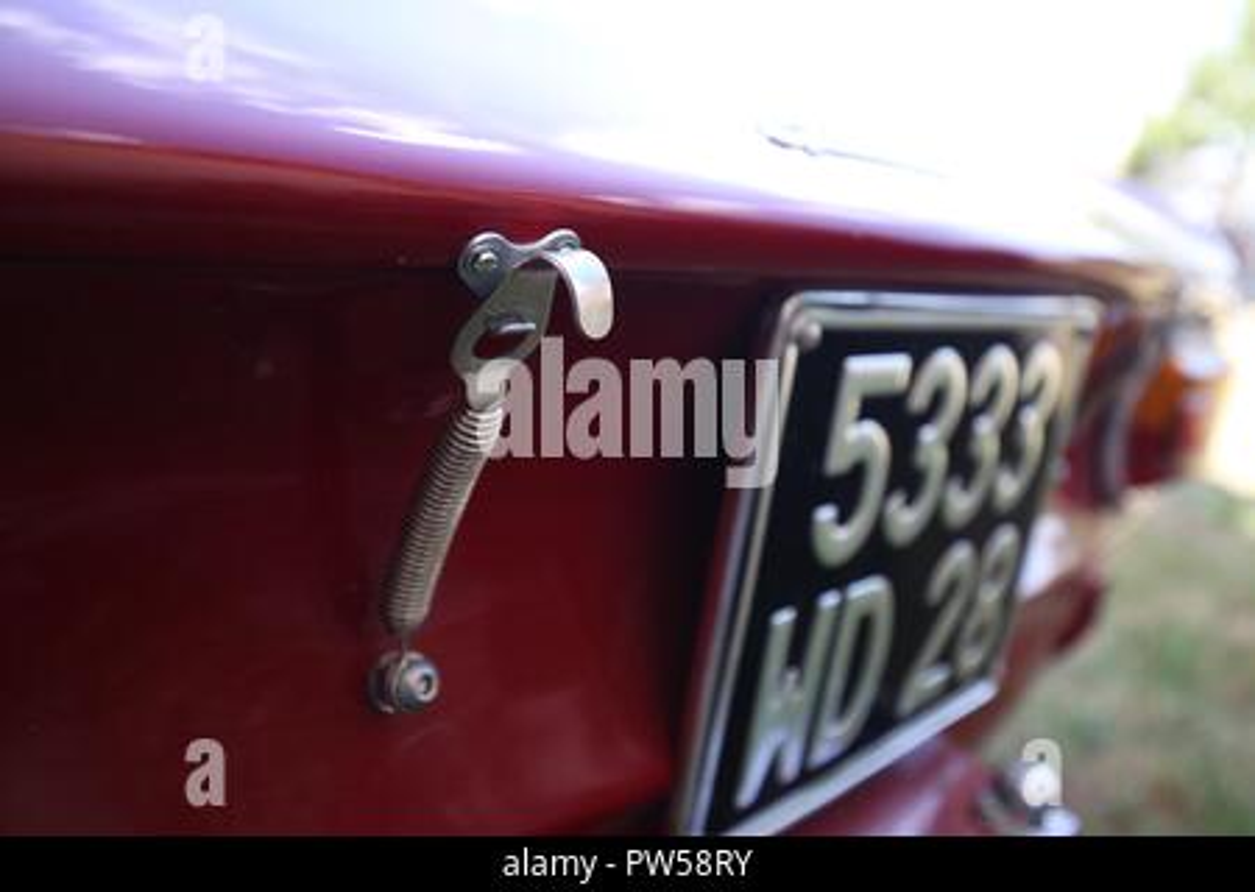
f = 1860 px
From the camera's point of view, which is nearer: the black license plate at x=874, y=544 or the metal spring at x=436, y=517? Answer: metal spring
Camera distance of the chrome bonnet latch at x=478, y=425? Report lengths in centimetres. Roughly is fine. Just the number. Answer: 53
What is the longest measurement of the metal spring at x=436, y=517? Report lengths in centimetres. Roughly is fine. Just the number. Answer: 7
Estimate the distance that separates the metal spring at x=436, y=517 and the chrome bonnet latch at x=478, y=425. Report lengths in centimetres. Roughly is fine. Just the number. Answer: 3
